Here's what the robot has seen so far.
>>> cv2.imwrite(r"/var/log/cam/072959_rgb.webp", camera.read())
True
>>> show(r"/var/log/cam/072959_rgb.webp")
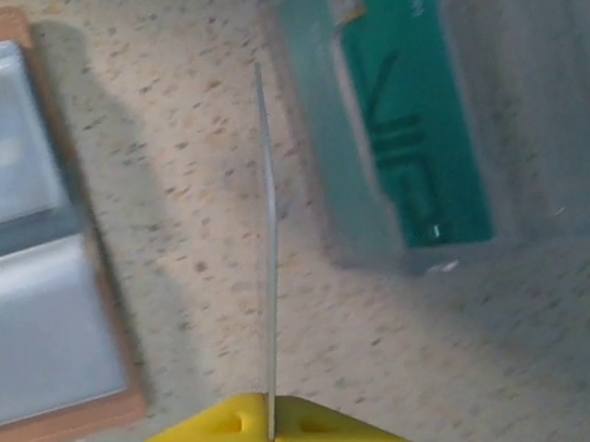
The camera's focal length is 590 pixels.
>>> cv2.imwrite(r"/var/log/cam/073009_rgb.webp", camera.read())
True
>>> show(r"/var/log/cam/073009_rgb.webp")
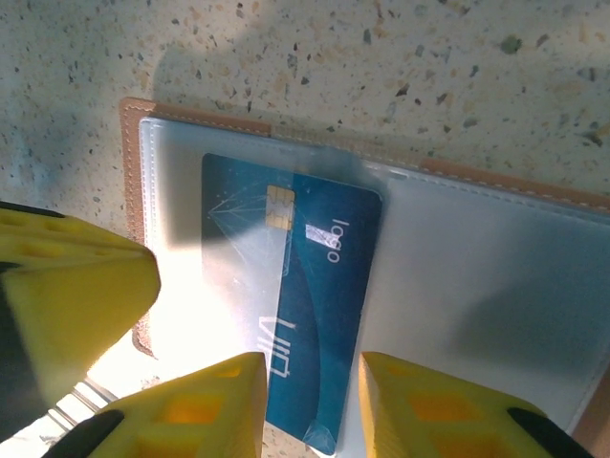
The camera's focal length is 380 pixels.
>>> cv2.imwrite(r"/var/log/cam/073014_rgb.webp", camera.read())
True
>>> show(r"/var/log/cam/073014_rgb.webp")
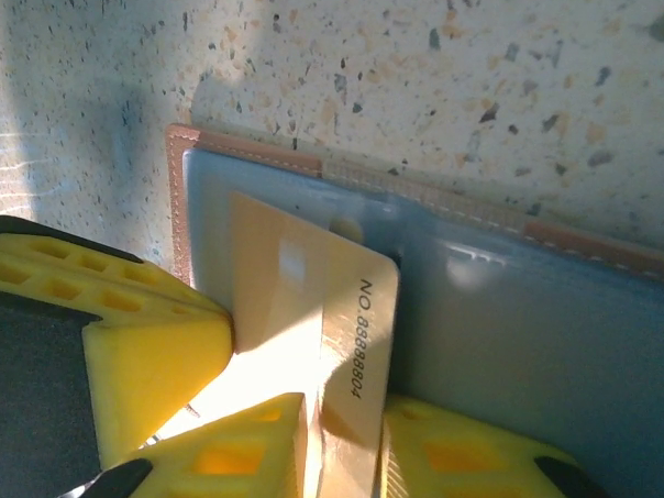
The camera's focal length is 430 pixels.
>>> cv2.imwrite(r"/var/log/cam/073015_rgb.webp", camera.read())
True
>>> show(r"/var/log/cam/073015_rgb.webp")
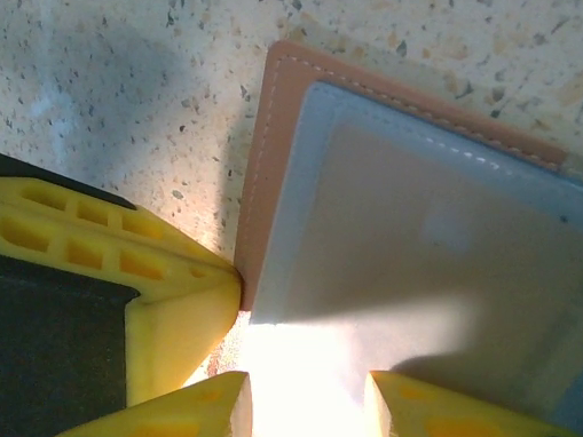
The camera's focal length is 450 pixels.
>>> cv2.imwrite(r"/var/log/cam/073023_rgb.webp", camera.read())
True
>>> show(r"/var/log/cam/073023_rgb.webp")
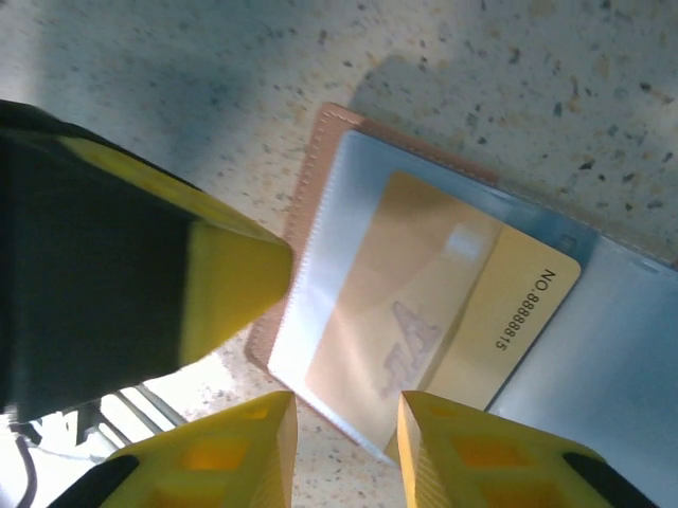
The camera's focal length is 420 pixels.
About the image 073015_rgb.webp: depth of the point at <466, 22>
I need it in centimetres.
Maybe 7.4 centimeters.
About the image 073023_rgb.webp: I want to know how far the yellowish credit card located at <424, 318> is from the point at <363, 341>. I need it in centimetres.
Roughly 2.3 centimeters in a straight line.
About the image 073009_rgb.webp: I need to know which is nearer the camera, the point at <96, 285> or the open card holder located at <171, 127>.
The point at <96, 285> sits closer.
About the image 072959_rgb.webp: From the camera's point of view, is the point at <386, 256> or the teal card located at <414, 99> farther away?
The point at <386, 256>, it's more distant.
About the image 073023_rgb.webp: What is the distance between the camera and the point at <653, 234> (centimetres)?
I'd estimate 9.6 centimeters.
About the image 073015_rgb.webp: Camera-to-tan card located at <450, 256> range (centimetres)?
7.7 centimeters or so.
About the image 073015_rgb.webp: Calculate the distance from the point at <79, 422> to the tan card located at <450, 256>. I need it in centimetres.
About 8.0 centimeters.
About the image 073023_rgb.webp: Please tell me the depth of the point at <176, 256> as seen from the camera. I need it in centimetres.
That's 8.7 centimeters.
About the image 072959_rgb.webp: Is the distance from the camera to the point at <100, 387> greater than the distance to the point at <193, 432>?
Yes
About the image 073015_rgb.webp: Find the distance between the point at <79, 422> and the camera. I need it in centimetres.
It's about 9.0 centimeters away.
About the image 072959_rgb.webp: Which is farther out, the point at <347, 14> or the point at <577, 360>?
It would be the point at <577, 360>.
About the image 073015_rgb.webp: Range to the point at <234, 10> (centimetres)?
It's about 10.4 centimeters away.
